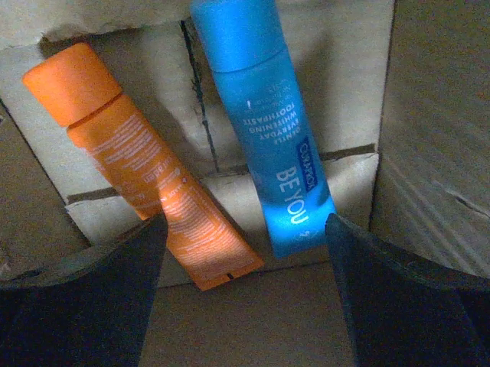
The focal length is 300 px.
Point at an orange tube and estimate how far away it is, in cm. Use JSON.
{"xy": [75, 87], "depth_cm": 11.3}
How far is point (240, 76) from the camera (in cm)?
11.2
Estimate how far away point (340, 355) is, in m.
0.158
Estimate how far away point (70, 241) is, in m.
0.163
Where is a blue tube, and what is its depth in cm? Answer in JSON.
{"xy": [240, 32], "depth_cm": 10.3}
